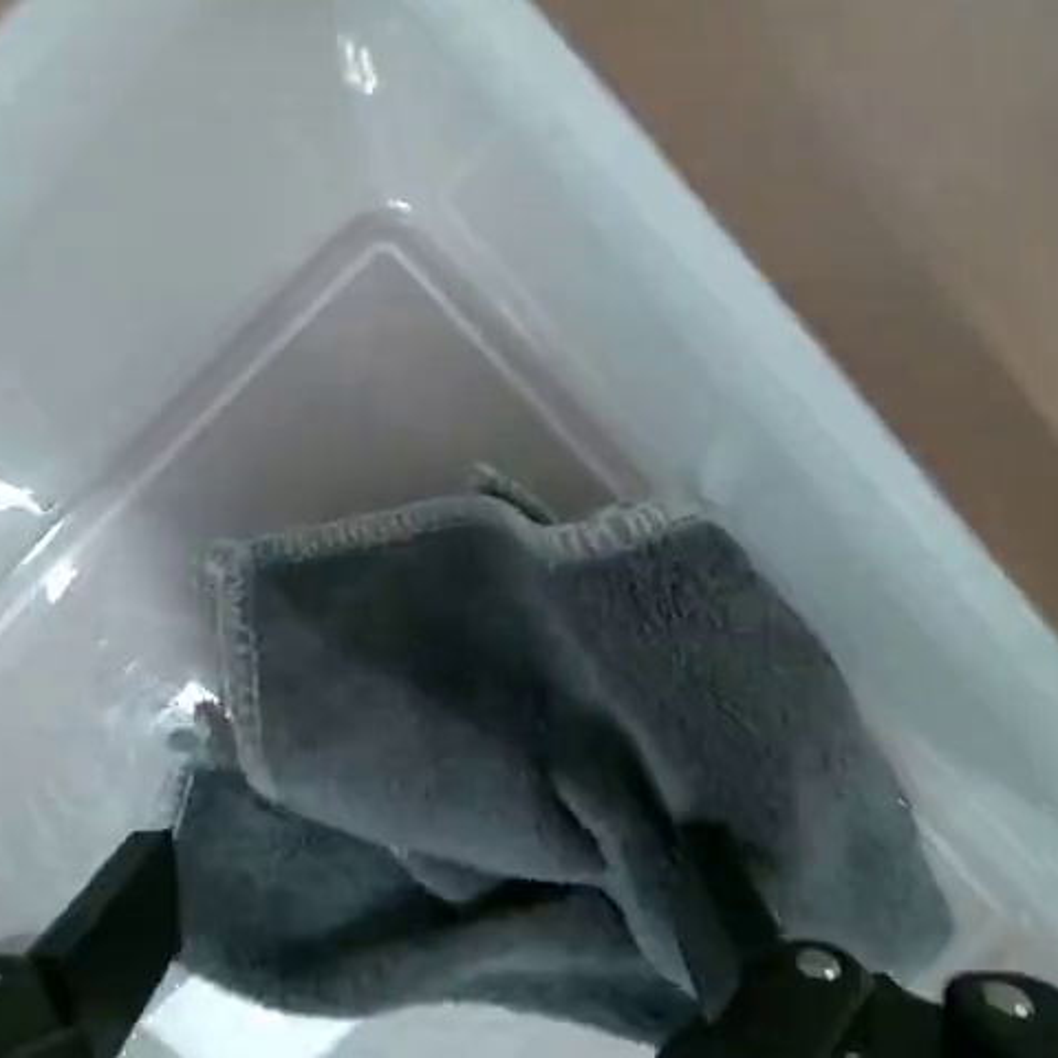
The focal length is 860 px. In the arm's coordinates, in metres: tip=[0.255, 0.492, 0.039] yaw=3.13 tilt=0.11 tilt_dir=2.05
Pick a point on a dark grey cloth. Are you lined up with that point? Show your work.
Dark grey cloth: at (534, 761)
Where the gripper would land: (434, 831)
Offset right in the image ~ 0.018 m
Offset up in the image ~ 0.014 m
Image right, in the arm's axes = (cos(yaw), sin(yaw)) = (cos(3.13), sin(3.13)) = (-1.000, 0.012)
Image up, in the arm's axes = (-sin(yaw), cos(yaw)) = (-0.012, -1.000)
Move = offset right * image right + offset up * image up = 0.018 * (-1.000, 0.012) + 0.014 * (-0.012, -1.000) = (-0.018, -0.014) m
Target = tip + move = (0.255, 0.492) + (-0.018, -0.014) = (0.237, 0.478) m
Distance to move = sqrt((-0.018)**2 + (-0.014)**2) = 0.023 m
Lined up (within 0.02 m)? 0.023 >= 0.02, so no
